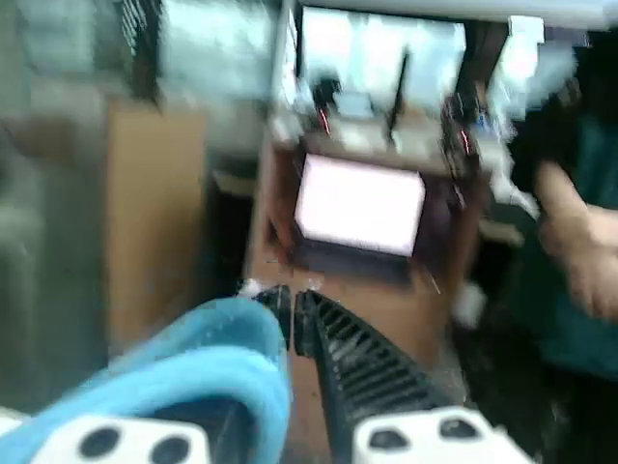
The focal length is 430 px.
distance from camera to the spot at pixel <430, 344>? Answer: About 102.0 centimeters from the camera.
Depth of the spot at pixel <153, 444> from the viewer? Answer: The camera is 7.0 centimeters from the spot at pixel <153, 444>.
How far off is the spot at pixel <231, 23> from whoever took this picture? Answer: Its depth is about 174.8 centimeters.
